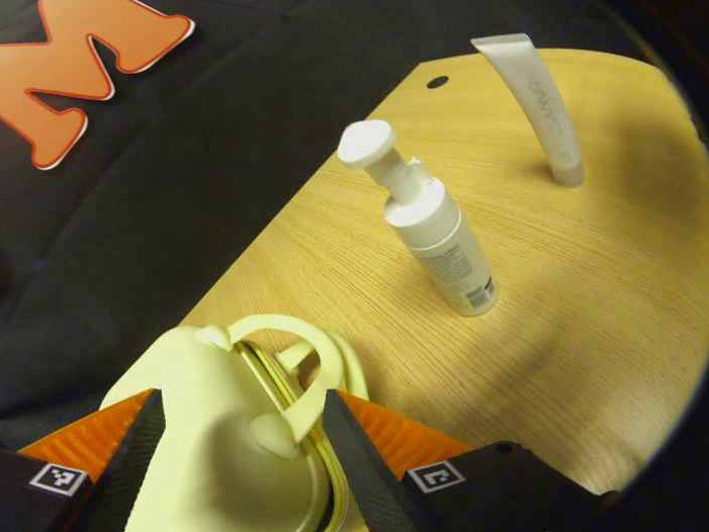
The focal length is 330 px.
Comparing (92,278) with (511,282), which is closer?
(511,282)

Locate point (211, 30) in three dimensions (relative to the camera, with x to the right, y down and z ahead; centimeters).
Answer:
(-17.3, -41.9, 34.1)

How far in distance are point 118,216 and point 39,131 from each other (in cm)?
19.1

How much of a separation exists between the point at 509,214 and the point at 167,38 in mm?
497

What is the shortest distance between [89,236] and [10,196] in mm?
143

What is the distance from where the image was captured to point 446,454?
0.088 metres

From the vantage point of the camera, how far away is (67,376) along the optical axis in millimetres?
383

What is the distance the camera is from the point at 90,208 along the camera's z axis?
331 mm

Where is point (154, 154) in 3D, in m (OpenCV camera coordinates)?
(-0.270, -0.186, 0.367)

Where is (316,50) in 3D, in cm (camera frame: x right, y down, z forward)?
(-2.5, -41.2, 43.8)

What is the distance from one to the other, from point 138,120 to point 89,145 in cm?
8.0

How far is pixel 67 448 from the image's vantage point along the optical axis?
5.4cm

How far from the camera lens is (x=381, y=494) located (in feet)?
0.238

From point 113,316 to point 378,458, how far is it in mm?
510

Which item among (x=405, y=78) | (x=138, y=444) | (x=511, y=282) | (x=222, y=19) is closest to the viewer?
(x=138, y=444)

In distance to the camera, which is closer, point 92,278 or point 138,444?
point 138,444

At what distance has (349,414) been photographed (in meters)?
0.118

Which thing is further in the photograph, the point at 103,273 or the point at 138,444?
the point at 103,273

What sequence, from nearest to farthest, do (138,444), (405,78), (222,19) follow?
(138,444) → (222,19) → (405,78)

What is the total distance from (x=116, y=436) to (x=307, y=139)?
0.564 metres

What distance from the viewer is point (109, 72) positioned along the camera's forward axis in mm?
263

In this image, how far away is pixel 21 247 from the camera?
0.893ft

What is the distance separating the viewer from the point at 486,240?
28.8 cm
